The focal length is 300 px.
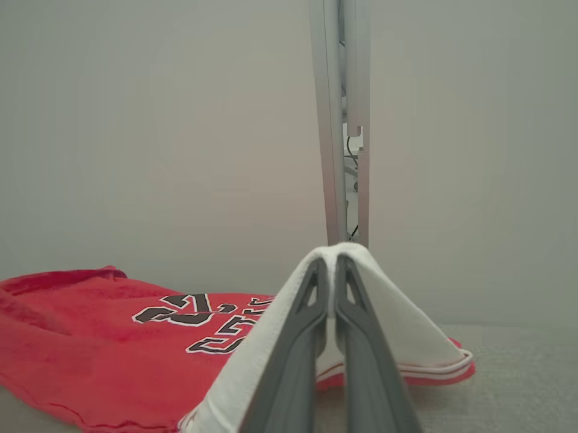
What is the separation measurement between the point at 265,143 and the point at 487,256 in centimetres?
37.7

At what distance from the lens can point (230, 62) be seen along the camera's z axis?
430 millimetres

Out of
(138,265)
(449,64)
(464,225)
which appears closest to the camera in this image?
(449,64)

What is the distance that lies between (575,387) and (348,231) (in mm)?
333

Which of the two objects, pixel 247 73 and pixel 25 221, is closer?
pixel 247 73

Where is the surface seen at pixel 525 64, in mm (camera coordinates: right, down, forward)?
(281, -183, 328)

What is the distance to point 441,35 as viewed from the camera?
34.9 cm

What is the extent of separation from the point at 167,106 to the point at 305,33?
8.82 inches

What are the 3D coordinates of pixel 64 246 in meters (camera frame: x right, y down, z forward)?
(-0.424, 0.059, 0.609)

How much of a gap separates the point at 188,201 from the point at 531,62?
1.682ft

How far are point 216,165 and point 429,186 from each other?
0.321 m

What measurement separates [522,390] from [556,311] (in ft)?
1.181

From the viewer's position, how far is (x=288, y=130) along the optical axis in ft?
1.442

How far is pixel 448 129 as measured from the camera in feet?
1.239

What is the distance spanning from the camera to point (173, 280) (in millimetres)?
576

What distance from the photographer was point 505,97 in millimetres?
345

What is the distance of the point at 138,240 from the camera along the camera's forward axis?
564 millimetres

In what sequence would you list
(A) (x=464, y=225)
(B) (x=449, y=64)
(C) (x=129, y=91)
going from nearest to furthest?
1. (B) (x=449, y=64)
2. (A) (x=464, y=225)
3. (C) (x=129, y=91)

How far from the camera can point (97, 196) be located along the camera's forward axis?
0.553m

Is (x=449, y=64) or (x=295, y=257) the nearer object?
(x=449, y=64)

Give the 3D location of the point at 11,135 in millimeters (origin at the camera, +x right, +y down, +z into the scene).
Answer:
(-463, -135, 551)

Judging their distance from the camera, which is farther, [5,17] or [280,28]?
[5,17]

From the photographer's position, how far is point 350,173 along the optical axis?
0.439 metres
